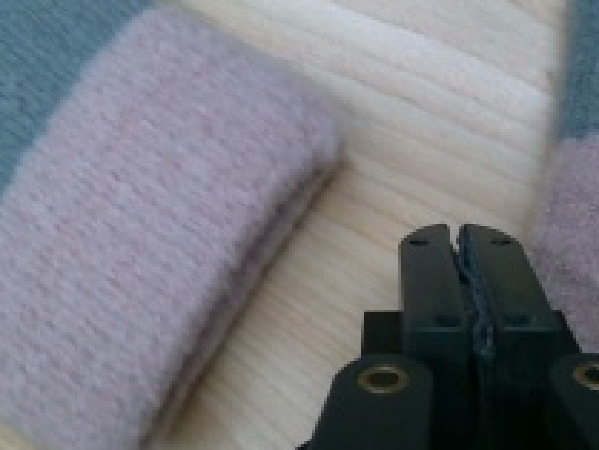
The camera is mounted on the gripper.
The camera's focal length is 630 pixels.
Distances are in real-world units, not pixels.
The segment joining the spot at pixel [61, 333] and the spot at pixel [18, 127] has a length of 4.6 centimeters.
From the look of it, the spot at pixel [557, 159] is 11.9 centimeters from the camera.
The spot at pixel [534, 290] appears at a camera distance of 7.6 centimeters.
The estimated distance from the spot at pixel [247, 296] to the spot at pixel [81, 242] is 3.2 centimeters.
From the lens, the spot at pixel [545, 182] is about 11.9 centimeters away.
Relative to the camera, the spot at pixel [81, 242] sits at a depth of 12.3 centimeters.
